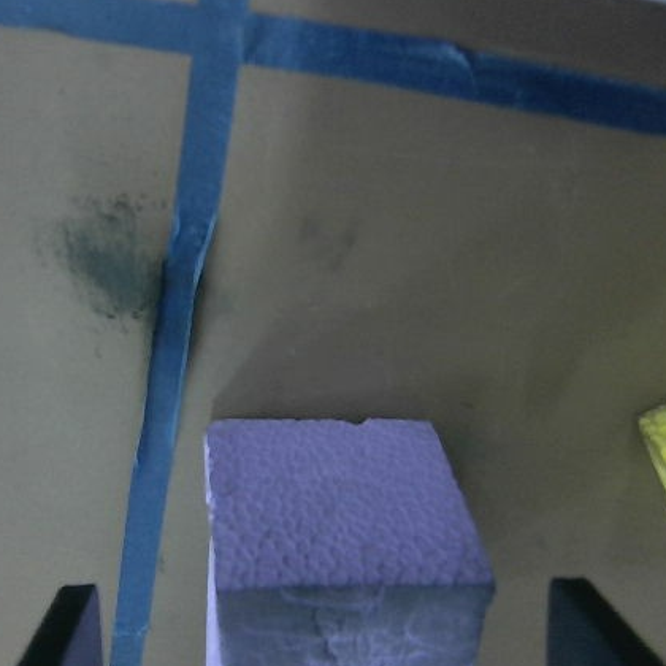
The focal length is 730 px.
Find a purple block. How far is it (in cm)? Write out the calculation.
Pixel: (344, 562)
Edge pixels: (210, 566), (489, 566)
Apparent span = 489 - 210 = 279 px
Physical span ≈ 5.6 cm
Depth = focal length * physical span / apparent span = 730 * 5.6 / 279 = 14.7 cm
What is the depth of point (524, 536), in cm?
21.3
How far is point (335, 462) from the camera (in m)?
0.176
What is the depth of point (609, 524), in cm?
21.2
